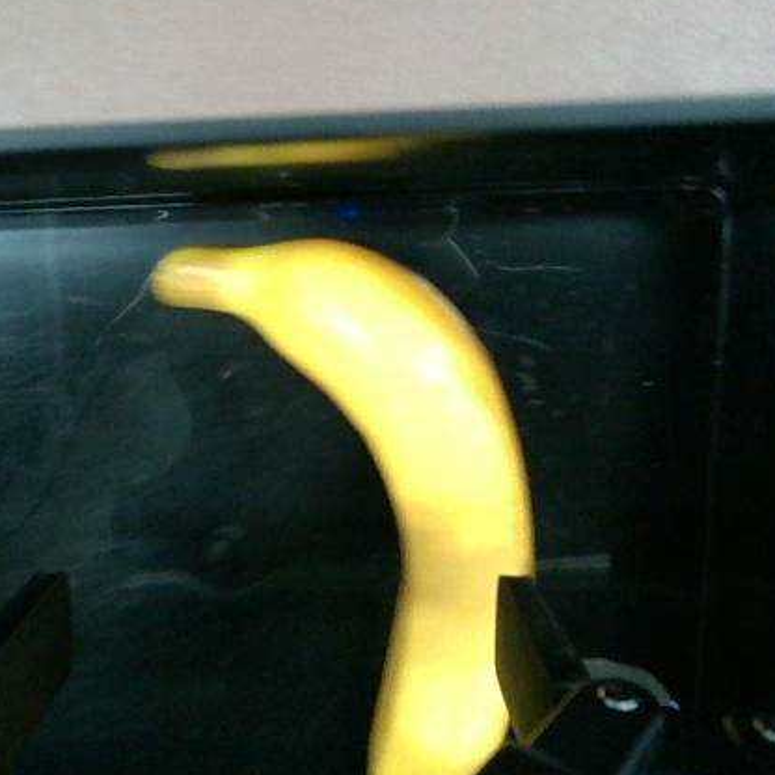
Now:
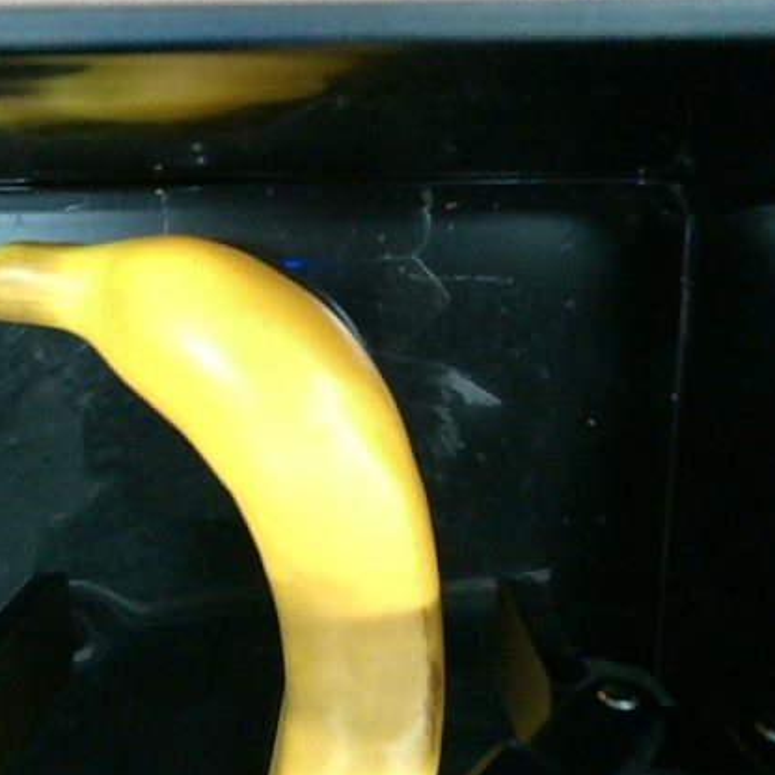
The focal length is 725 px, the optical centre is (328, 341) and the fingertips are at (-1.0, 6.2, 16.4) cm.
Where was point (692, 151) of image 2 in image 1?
[727, 164]
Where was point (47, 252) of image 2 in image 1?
[219, 254]
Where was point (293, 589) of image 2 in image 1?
[418, 511]
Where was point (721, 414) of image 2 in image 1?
[756, 375]
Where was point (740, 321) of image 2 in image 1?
[771, 299]
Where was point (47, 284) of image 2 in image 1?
[221, 278]
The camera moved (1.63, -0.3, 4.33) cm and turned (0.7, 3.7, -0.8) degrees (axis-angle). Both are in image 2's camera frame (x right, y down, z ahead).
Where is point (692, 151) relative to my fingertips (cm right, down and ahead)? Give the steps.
Same point in image 1: (727, 164)
Lens distortion: small
With the camera's turn undone = (727, 164) rotated by (-0.7, -3.7, 0.8) degrees = (669, 184)
Parallax in y = 184 - 151 = 33 px
Pixels from centre = 184 - 341 = -157 px
Depth = (focal length * move down - pixels from centre * move ahead) / parallax = (725 * (-0.3) - (-157) * 4.33) / 33 = (-217.5 - (-679.81)) / 33 = 462.31 / 33 = 14.0 cm
Right of the camera = (x - centre x) * depth / focal length = (692 - 328) * 14.0 / 725 = 7.0 cm
Down from the camera = (y - centre y) * depth / focal length = (151 - 341) * 14.0 / 725 = -3.7 cm
Offset = (right, down, depth) - fingertips = (7.0, -3.7, 14.0) - (-1.0, 6.2, 16.4) = (8.0, -9.9, -2.4) cm
Between the fingers? no
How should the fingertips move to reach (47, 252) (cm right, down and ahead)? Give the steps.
Same point in image 1: (219, 254)
Lens distortion: small
With the camera's turn undone = (219, 254) rotated by (-0.7, -3.7, 0.8) degrees = (172, 260)
Parallax in x = 172 - 47 = 125 px
Pixels from centre = 172 - 328 = -156 px
Depth = (focal length * move right - pixels from centre * move ahead) / parallax = (725 * 1.63 - (-156) * 4.33) / 125 = (1181.75 - (-675.48)) / 125 = 1857.23 / 125 = 14.9 cm
Right of the camera = (x - centre x) * depth / focal length = (47 - 328) * 14.9 / 725 = -5.8 cm
Down from the camera = (y - centre y) * depth / focal length = (252 - 341) * 14.9 / 725 = -1.8 cm
Offset = (right, down, depth) - fingertips = (-5.8, -1.8, 14.9) - (-1.0, 6.2, 16.4) = (-4.8, -8.0, -1.5) cm
Between the fingers? no
